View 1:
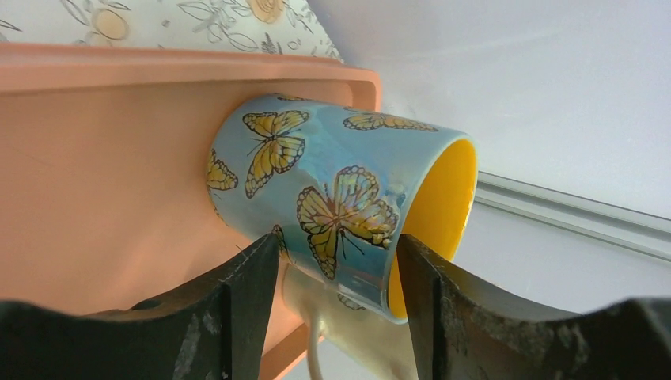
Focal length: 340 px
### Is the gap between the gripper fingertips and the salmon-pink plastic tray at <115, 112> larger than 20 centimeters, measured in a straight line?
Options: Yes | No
No

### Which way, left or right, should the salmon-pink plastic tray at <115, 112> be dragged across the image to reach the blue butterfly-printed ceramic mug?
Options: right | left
right

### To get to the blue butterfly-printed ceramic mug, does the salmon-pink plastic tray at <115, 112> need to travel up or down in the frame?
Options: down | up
down

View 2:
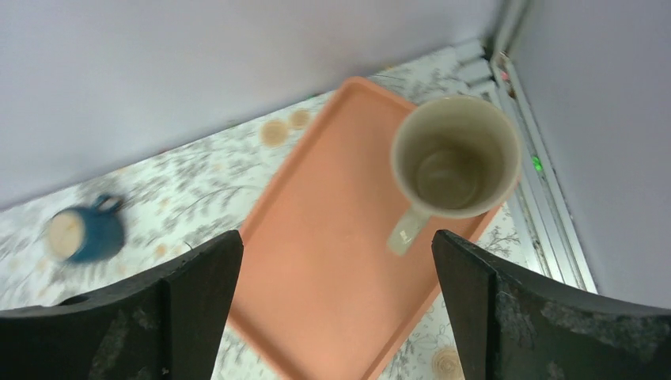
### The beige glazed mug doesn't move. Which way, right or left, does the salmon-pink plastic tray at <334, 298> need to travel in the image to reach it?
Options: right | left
right

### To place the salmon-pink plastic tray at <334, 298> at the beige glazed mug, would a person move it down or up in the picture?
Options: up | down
up

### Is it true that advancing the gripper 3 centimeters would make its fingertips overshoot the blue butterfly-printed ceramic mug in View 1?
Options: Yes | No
Yes

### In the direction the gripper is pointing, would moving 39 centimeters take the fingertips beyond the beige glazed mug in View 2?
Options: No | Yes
Yes

